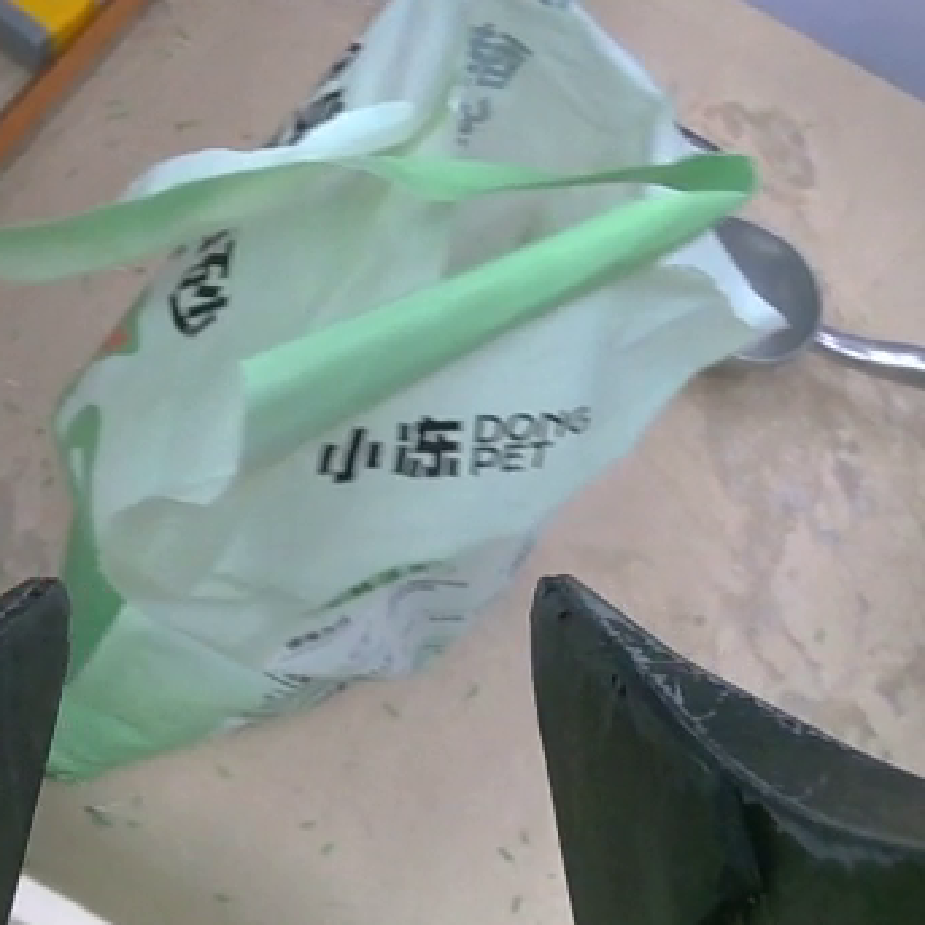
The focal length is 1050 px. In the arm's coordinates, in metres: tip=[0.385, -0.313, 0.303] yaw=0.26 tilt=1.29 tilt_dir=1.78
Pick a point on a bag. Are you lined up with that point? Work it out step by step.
Bag: pixel (424, 314)
Going straight down, the gripper lands at: (203, 814)
Offset right in the image ≈ 0.021 m
Offset up in the image ≈ 0.050 m
Image right, in the arm's axes = (cos(yaw), sin(yaw)) = (cos(0.26), sin(0.26)) = (0.966, 0.257)
Image up, in the arm's axes = (-sin(yaw), cos(yaw)) = (-0.257, 0.966)
Move = offset right * image right + offset up * image up = 0.021 * (0.966, 0.257) + 0.050 * (-0.257, 0.966) = (0.007, 0.054) m
Goal = tip + move = (0.385, -0.313) + (0.007, 0.054) = (0.392, -0.259) m
Length of the move = sqrt(0.007^2 + 0.054^2) = 0.054 m
Lined up (within 0.02 m)? 0.054 >= 0.02, so no
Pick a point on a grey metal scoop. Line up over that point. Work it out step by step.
Grey metal scoop: pixel (769, 265)
Going straight down, the gripper lands at: (203, 814)
Offset right in the image ≈ 0.265 m
Offset up in the image ≈ 0.260 m
Image right, in the arm's axes = (cos(yaw), sin(yaw)) = (cos(0.26), sin(0.26)) = (0.966, 0.257)
Image up, in the arm's axes = (-sin(yaw), cos(yaw)) = (-0.257, 0.966)
Move = offset right * image right + offset up * image up = 0.265 * (0.966, 0.257) + 0.260 * (-0.257, 0.966) = (0.189, 0.319) m
Goal = tip + move = (0.385, -0.313) + (0.189, 0.319) = (0.574, 0.006) m
Length of the move = sqrt(0.189^2 + 0.319^2) = 0.371 m
Lined up already (within 0.02 m)? 0.371 >= 0.02, so no
